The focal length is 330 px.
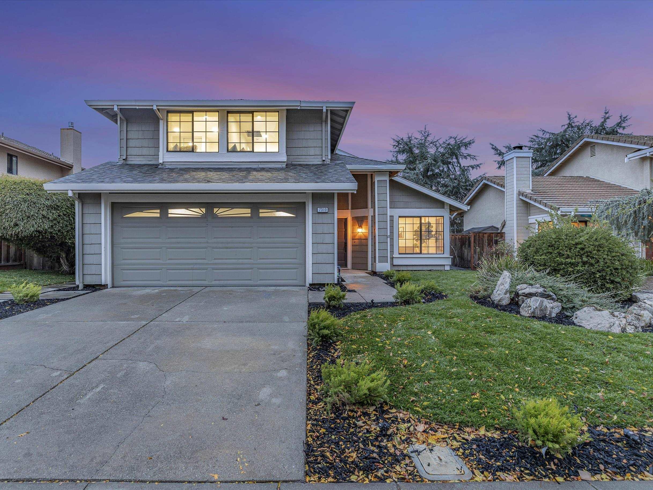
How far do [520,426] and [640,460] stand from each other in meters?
0.69

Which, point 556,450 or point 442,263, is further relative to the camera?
point 442,263

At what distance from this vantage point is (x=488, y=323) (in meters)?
4.50

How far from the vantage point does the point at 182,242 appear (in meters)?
8.13

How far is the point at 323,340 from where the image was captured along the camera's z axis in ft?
13.5

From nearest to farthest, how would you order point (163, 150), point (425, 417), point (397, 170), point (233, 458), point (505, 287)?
point (233, 458) < point (425, 417) < point (505, 287) < point (163, 150) < point (397, 170)

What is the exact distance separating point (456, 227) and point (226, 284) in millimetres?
20934

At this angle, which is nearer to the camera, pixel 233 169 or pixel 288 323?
pixel 288 323

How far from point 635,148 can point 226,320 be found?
15.6 metres

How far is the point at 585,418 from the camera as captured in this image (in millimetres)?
2550

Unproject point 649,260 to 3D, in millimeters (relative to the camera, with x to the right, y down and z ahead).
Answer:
(9175, 442, 9822)

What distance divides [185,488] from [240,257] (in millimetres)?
6645

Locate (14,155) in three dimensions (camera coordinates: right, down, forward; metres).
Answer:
(-14.63, -4.21, 14.73)

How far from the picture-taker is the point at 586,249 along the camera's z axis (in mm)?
5919

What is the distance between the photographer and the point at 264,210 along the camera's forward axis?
8.29 meters

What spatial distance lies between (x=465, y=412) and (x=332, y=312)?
320 cm

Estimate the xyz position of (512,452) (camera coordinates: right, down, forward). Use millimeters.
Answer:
(1205, 1343, 2196)

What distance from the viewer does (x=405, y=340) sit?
4.03 m

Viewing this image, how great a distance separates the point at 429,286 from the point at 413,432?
15.8ft

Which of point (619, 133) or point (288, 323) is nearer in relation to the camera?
point (288, 323)

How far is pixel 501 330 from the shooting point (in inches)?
167

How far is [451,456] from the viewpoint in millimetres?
2157

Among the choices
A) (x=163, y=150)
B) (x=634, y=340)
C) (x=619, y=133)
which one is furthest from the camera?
(x=619, y=133)
